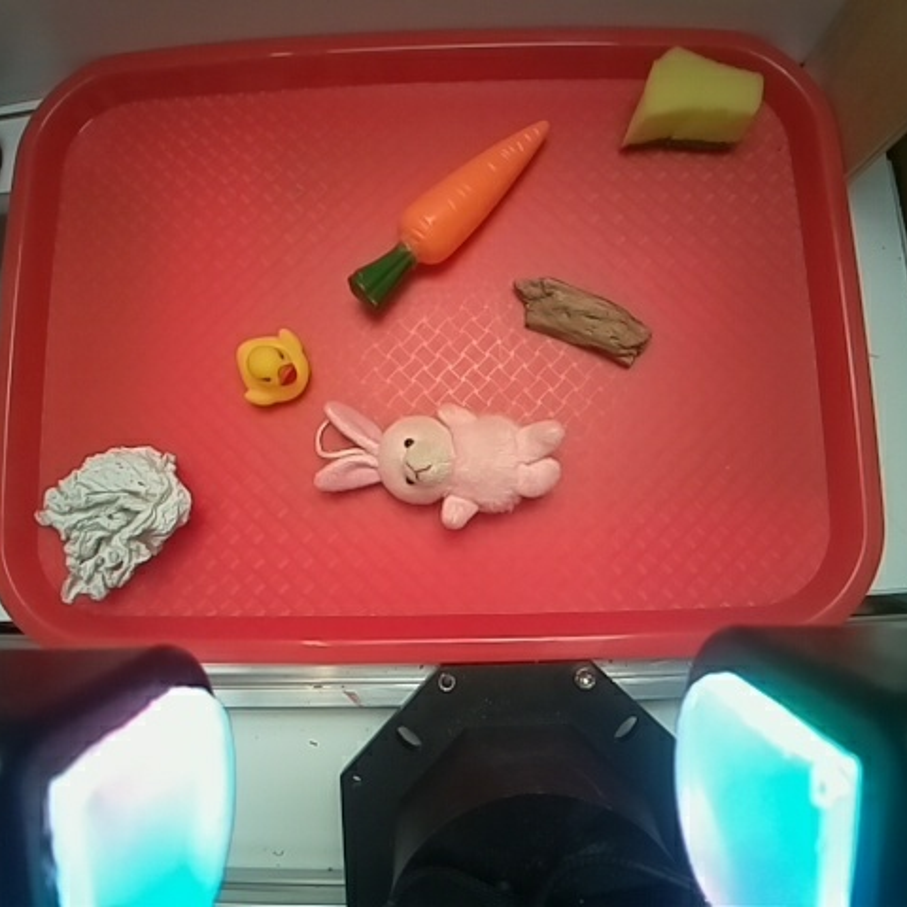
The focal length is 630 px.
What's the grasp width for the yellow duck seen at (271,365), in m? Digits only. 0.030
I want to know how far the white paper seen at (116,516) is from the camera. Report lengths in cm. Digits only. 27.7
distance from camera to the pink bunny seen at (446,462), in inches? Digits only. 10.2
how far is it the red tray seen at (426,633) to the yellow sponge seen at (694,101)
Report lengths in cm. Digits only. 27.6
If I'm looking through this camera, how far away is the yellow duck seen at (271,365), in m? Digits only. 0.276
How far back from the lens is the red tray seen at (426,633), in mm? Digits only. 277
